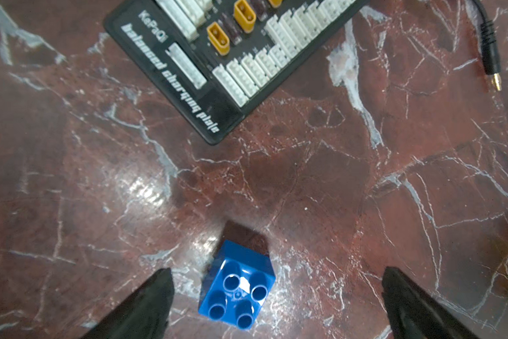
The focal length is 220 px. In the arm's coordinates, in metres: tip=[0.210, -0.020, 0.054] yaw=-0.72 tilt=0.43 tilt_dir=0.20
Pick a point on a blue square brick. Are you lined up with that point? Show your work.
Blue square brick: at (239, 281)
Spot straight below the gripper: (257, 229)
Gap right in the picture ~ -0.014 m
Gap up in the picture ~ -0.013 m
Picture right, in the arm's axes = (cos(yaw), sin(yaw)) = (cos(-0.72), sin(-0.72)) = (0.752, -0.659)
Picture up, in the arm's axes = (-sin(yaw), cos(yaw)) = (0.659, 0.752)
Move = gap right * picture right + gap up * picture up = -0.014 * (0.752, -0.659) + (-0.013) * (0.659, 0.752) = (-0.019, -0.001) m
Target = tip + move = (0.210, -0.020) + (-0.019, -0.001) = (0.191, -0.021) m
Length of the move = sqrt((-0.019)**2 + (-0.001)**2) = 0.019 m
Lined up (within 0.02 m)? 0.019 < 0.02, so yes
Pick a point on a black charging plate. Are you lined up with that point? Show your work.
Black charging plate: at (217, 110)
Spot straight below the gripper: (257, 229)
Gap right in the picture ~ -0.022 m
Gap up in the picture ~ 0.067 m
Picture right, in the arm's axes = (cos(yaw), sin(yaw)) = (cos(-0.72), sin(-0.72)) = (0.752, -0.659)
Picture up, in the arm's axes = (-sin(yaw), cos(yaw)) = (0.659, 0.752)
Move = gap right * picture right + gap up * picture up = -0.022 * (0.752, -0.659) + 0.067 * (0.659, 0.752) = (0.028, 0.065) m
Target = tip + move = (0.210, -0.020) + (0.028, 0.065) = (0.238, 0.045) m
Length of the move = sqrt(0.028**2 + 0.065**2) = 0.071 m
Lined up (within 0.02 m)? 0.071 >= 0.02, so no
